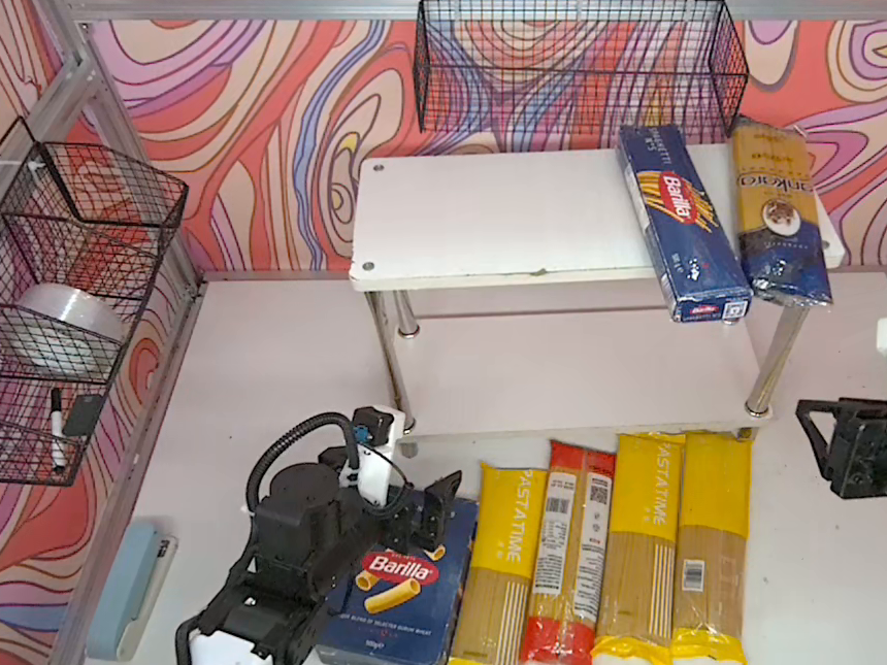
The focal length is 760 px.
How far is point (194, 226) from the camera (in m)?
1.185
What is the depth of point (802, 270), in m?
0.718
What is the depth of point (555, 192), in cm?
83.4
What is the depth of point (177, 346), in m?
1.189
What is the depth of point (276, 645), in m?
0.572
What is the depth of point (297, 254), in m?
1.242
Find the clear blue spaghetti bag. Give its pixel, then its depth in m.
(782, 244), 0.737 m
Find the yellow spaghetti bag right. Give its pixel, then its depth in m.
(716, 499), 0.971 m
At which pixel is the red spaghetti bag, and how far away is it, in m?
(561, 623), 0.839 m
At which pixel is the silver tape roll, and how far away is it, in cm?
(64, 329), 70.7 cm
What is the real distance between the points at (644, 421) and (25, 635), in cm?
76.4
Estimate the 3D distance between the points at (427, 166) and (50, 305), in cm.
41.1
